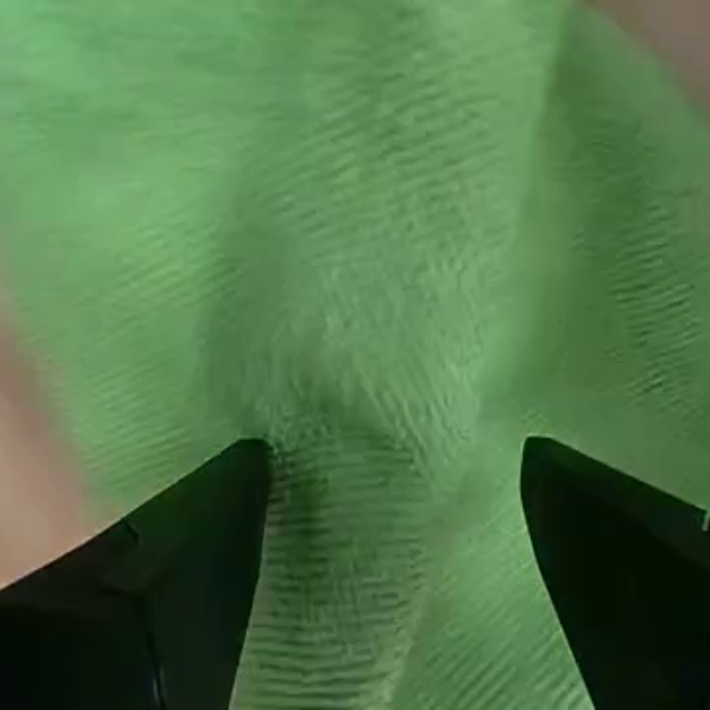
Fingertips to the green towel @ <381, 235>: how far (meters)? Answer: 0.04 meters.
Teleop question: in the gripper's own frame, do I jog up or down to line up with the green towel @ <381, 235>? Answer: Up.
